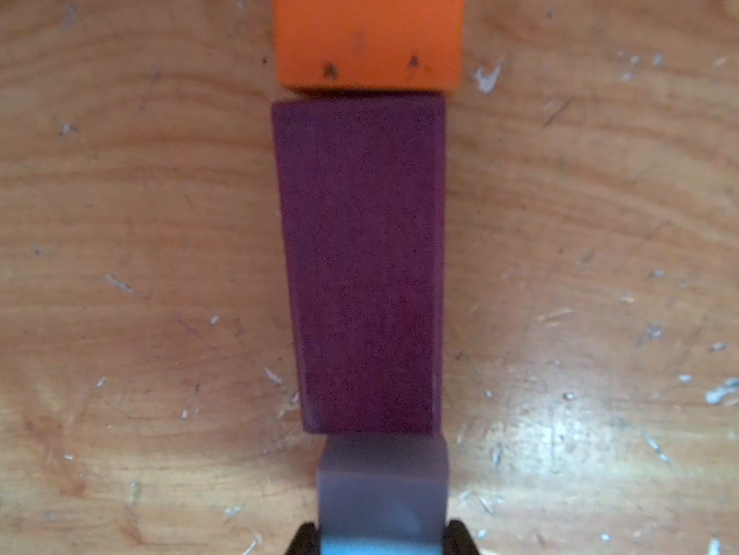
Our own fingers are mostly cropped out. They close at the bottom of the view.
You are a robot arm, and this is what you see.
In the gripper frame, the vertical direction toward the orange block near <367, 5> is up.
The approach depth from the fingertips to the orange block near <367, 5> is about 0.6in.
